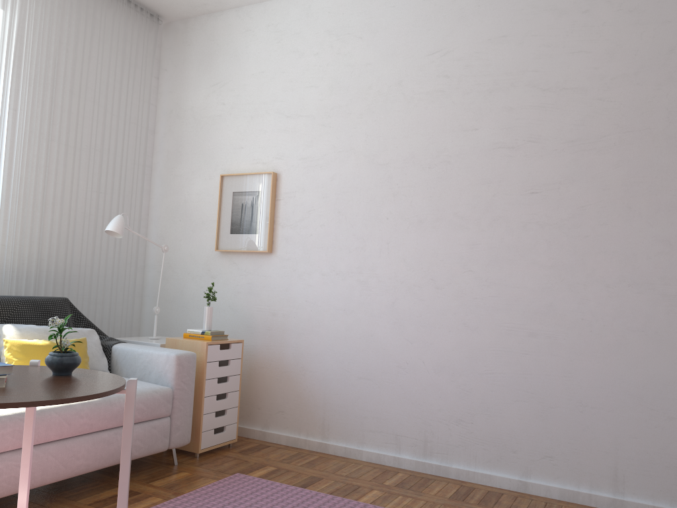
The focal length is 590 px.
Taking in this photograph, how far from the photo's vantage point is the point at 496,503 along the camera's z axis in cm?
280

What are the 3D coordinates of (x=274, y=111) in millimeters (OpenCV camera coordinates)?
(-427, -1013, 3887)

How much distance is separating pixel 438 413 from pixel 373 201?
4.19 feet

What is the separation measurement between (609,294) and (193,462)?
2331 mm

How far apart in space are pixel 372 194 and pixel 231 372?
4.42ft

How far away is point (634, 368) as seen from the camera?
9.22ft

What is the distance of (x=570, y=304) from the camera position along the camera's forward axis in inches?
117

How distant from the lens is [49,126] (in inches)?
138

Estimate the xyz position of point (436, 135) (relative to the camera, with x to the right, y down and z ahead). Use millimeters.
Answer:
(558, -738, 3355)

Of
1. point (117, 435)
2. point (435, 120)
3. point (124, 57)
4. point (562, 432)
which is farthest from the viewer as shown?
point (124, 57)

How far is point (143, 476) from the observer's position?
2891 mm

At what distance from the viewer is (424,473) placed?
10.5 feet

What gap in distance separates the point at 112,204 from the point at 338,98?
5.52 ft

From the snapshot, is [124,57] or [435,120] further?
[124,57]

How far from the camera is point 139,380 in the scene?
311 centimetres

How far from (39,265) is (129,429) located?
7.54 ft

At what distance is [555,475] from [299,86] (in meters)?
2.72

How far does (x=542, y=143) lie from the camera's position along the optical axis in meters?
3.08

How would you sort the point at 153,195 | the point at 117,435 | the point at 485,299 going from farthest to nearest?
the point at 153,195
the point at 485,299
the point at 117,435

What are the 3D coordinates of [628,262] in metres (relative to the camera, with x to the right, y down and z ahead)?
(1.41, -0.01, 2.86)

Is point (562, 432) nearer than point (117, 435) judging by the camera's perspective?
No

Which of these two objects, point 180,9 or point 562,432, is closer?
point 562,432

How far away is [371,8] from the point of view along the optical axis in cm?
361
